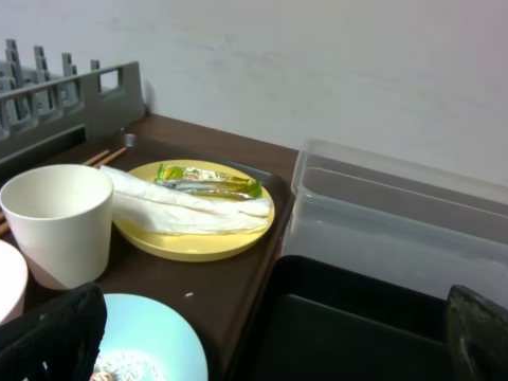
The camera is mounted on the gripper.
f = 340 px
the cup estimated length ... 3.9 inches
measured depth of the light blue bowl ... 9.4 inches
